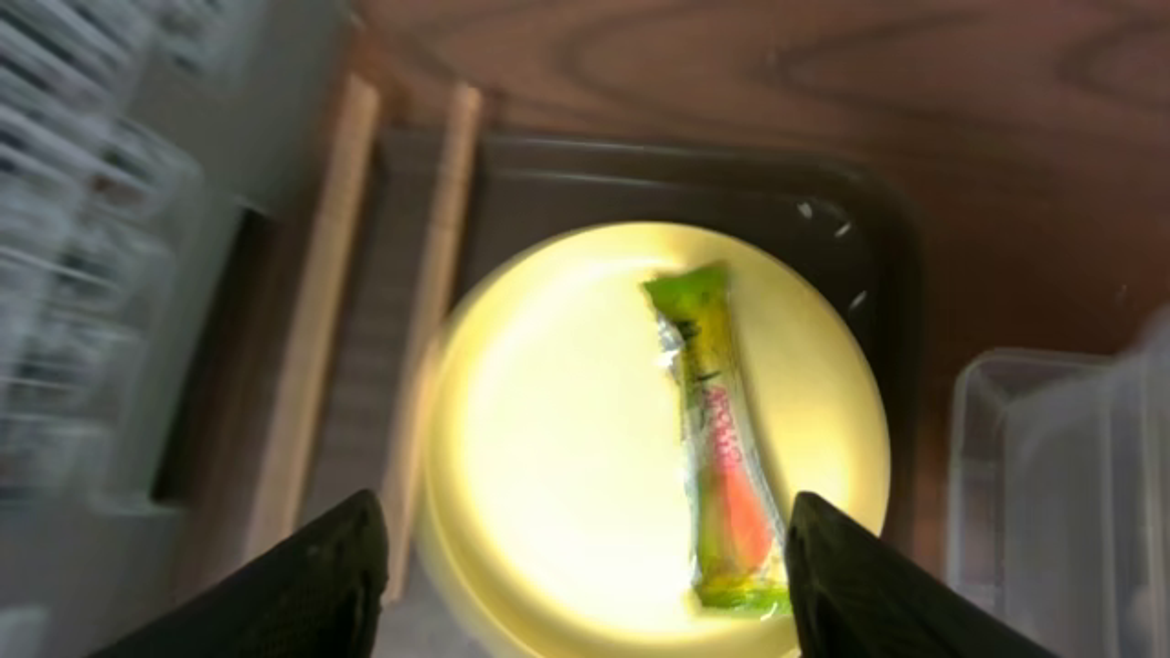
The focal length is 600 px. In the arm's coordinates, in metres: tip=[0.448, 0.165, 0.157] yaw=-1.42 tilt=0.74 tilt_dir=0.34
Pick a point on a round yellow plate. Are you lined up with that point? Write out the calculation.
Round yellow plate: at (554, 499)
Spot straight below the gripper: (644, 520)
Error right in the picture: about -0.038 m
Error up in the picture: about 0.008 m
Picture right, in the arm's axes = (cos(yaw), sin(yaw)) = (cos(-1.42), sin(-1.42)) = (0.150, -0.989)
Picture up, in the arm's axes = (-sin(yaw), cos(yaw)) = (0.989, 0.150)
Move = error right * picture right + error up * picture up = -0.038 * (0.150, -0.989) + 0.008 * (0.989, 0.150) = (0.002, 0.039) m
New position = tip + move = (0.448, 0.165) + (0.002, 0.039) = (0.450, 0.204) m
Length of the move = sqrt(0.002^2 + 0.039^2) = 0.039 m
Lined up (within 0.02 m)? 0.039 >= 0.02, so no
